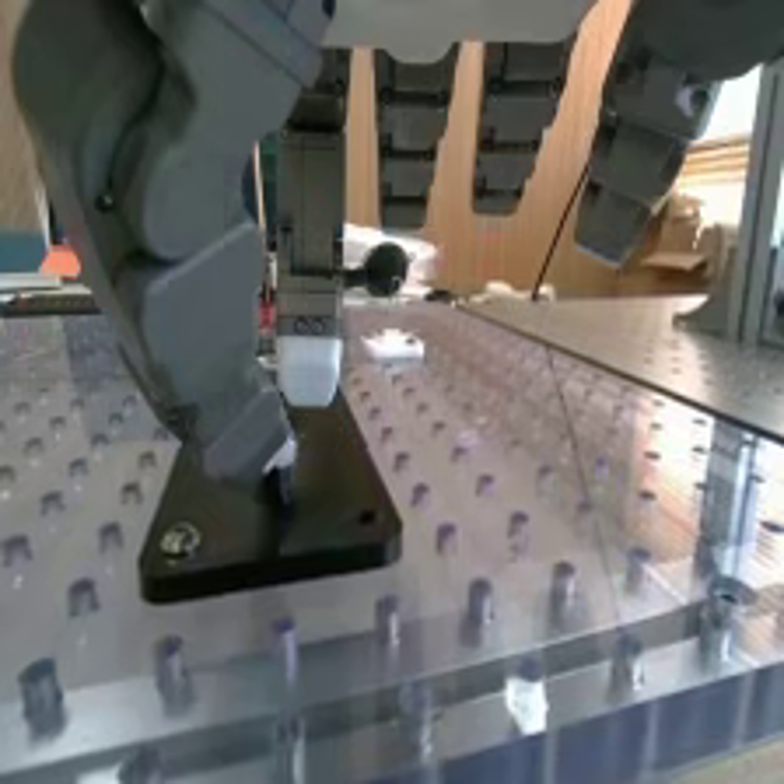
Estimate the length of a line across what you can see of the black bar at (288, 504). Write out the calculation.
Real span ~ 7.0 cm
Edge pixels: (142, 558), (376, 473)
Span in the image = sqrt((376 - 142)**2 + (558 - 473)**2) = 249 px
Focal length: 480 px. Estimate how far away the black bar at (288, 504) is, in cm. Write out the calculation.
Depth = focal length * real span / span in the image = 480 * 7.0 / 249 = 13.5 cm
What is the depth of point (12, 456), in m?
0.191
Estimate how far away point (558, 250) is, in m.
3.158
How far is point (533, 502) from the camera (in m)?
0.162
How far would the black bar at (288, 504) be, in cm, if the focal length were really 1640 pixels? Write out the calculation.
Depth = focal length * real span / span in the image = 1640 * 7.0 / 249 = 46.1 cm
